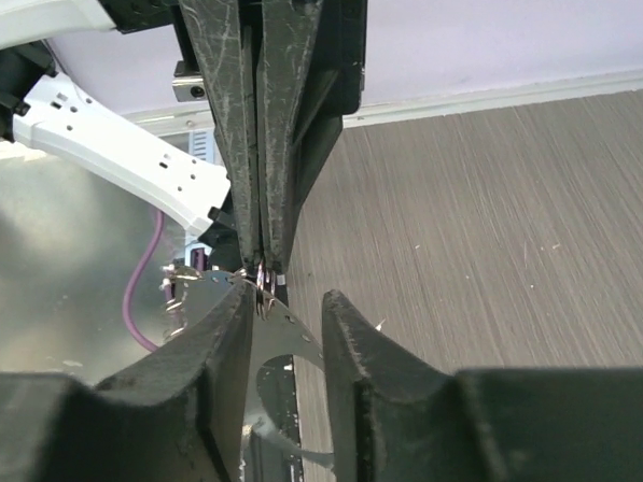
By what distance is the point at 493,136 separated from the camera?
0.682 meters

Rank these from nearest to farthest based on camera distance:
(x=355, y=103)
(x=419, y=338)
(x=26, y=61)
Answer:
(x=355, y=103) < (x=26, y=61) < (x=419, y=338)

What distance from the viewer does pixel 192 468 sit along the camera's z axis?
64mm

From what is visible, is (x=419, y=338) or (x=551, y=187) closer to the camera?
(x=419, y=338)

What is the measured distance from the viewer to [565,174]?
64.0 centimetres

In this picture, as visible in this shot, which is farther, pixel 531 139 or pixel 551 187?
pixel 531 139

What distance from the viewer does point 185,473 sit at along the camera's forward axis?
6.2 centimetres

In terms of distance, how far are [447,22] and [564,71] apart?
243 millimetres

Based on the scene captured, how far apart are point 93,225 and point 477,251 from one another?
51.4 centimetres

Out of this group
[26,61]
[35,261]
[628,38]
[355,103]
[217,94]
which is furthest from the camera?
[628,38]

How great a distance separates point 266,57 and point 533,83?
76.4 cm

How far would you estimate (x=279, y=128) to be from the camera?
0.135m

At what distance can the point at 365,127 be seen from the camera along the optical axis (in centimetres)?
70.4

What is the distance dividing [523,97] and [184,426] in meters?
0.780

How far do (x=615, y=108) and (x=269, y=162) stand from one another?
2.421 ft

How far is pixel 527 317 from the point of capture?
53.7 centimetres

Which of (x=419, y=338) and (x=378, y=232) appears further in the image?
(x=378, y=232)

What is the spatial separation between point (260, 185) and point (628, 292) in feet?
1.824

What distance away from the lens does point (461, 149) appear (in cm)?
67.1

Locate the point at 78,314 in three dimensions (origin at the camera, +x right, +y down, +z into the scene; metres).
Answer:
(-0.303, 0.092, 0.560)

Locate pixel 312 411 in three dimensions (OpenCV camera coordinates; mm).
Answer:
(-10, 181, 493)

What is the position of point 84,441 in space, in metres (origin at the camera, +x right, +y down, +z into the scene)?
(-0.019, 0.016, 0.036)

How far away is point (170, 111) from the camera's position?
743mm
